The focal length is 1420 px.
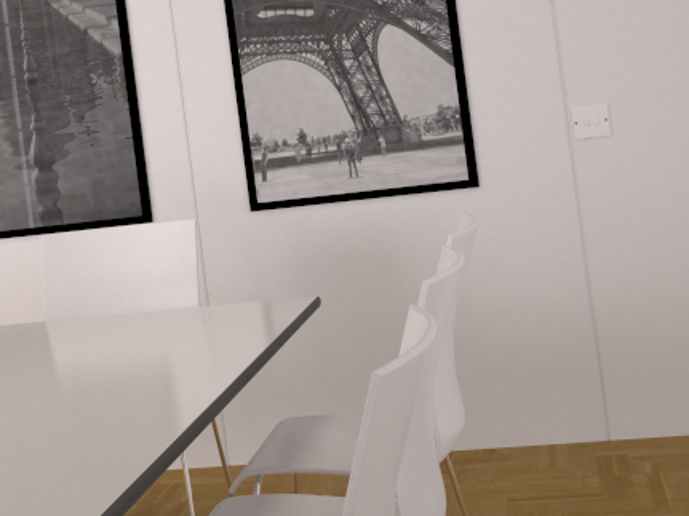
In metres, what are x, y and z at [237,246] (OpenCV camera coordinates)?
(-0.37, -0.04, 4.96)

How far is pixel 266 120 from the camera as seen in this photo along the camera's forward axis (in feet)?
16.0

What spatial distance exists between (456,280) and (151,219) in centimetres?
270

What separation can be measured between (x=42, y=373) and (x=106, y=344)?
1.04ft

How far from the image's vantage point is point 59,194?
5002 millimetres

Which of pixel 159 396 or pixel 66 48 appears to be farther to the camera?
pixel 66 48

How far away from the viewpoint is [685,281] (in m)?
4.77

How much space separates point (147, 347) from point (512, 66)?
202 centimetres

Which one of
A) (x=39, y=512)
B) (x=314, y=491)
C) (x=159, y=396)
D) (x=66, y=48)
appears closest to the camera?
(x=39, y=512)

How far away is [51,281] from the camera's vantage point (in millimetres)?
4130

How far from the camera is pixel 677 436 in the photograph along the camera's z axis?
15.8 feet

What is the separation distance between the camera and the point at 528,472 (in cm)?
459

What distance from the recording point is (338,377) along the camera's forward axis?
4967 mm

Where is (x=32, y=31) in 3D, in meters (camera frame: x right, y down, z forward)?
(-1.11, -0.81, 4.94)

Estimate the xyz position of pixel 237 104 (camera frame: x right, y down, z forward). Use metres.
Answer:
(-0.37, -0.53, 4.89)

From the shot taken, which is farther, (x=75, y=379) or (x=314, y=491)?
(x=314, y=491)

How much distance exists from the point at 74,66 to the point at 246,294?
39.9 inches

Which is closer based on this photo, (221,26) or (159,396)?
(159,396)

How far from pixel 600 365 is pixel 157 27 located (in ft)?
6.17

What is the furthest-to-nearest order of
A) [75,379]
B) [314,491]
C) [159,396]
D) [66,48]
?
[66,48]
[314,491]
[75,379]
[159,396]

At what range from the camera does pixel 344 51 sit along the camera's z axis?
4804mm

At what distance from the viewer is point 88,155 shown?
16.3ft

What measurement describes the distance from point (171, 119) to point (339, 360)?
102 cm
